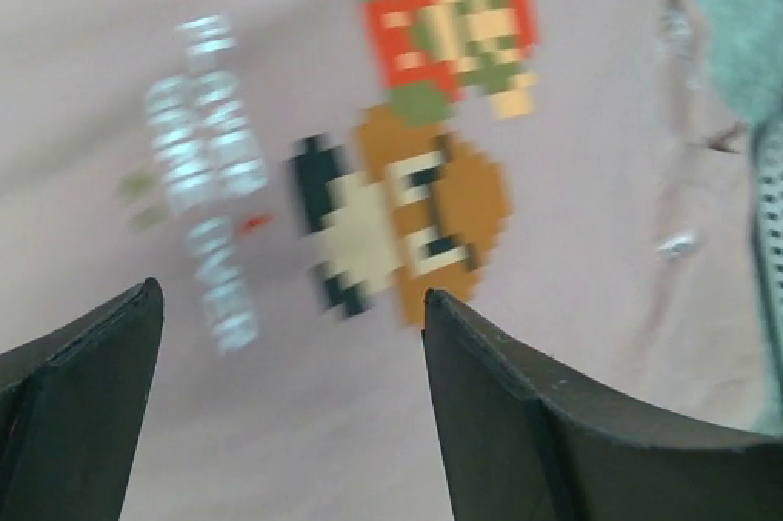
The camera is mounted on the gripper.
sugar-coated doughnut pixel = no sugar-coated doughnut in view
